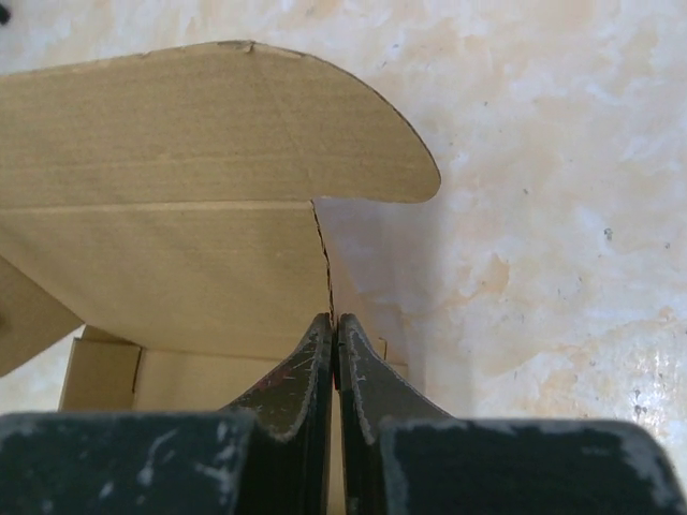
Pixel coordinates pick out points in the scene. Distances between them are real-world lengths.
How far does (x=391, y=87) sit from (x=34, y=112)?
0.630 ft

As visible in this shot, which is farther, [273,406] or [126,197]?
[126,197]

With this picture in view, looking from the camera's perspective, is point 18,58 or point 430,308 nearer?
point 430,308

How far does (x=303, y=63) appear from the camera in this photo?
0.329ft

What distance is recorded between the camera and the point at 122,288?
21.7cm

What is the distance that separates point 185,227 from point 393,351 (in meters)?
0.135

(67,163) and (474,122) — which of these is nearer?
(67,163)

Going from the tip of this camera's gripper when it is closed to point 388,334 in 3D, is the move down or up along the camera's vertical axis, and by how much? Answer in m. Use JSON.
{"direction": "down", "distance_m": 0.020}

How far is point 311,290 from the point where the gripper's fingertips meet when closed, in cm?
3.7

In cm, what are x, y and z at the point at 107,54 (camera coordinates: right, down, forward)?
(-17.9, -15.5, 35.3)

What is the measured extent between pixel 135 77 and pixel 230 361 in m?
0.193

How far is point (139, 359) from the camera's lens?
289 millimetres

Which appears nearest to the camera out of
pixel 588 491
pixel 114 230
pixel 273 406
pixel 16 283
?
pixel 588 491

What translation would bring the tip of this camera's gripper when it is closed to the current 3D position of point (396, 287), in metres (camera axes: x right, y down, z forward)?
(0.031, -0.005, 0.107)

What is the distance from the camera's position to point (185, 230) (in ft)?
0.545

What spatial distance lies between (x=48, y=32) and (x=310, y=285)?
0.359 meters

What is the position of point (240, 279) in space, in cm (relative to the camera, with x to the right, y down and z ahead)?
(-4.2, 0.9, 19.0)

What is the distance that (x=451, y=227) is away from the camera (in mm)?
250

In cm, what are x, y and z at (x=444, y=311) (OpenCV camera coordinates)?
(5.4, 2.9, 24.5)

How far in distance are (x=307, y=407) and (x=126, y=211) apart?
4.64 inches

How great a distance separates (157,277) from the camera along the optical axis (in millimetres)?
203

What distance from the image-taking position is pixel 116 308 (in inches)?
9.47

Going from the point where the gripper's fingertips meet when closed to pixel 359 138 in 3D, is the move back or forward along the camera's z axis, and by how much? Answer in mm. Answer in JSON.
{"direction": "back", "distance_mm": 34}

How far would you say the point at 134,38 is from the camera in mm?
346

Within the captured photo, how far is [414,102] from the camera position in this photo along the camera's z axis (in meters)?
0.266

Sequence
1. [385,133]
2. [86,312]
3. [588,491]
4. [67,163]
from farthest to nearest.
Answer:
[86,312] > [67,163] > [385,133] > [588,491]

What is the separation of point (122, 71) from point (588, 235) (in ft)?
0.695
